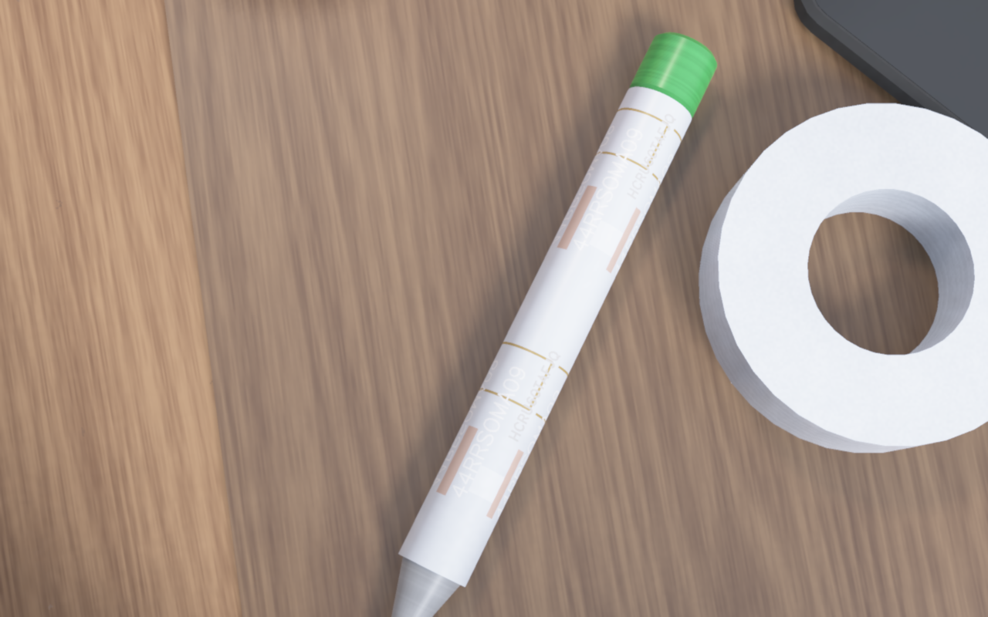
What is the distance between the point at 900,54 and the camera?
0.289 m

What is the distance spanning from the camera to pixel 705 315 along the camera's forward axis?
0.932 feet

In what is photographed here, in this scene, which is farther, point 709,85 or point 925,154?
point 709,85

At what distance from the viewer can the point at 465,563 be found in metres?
0.264

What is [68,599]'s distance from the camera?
0.273m

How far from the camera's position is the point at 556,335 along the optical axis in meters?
0.270

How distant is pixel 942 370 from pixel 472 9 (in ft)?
0.385

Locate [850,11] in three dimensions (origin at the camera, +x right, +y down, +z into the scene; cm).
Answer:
(7.2, -6.0, 29.0)

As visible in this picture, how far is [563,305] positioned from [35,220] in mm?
106

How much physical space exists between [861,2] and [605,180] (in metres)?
0.066

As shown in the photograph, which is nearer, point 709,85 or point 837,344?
point 837,344

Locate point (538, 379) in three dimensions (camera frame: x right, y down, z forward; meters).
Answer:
(0.008, 0.013, 0.269)

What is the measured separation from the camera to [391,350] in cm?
28.2

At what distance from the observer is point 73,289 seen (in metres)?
0.282

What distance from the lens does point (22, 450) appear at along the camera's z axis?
27.7 cm

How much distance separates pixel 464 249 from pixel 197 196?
0.054 m
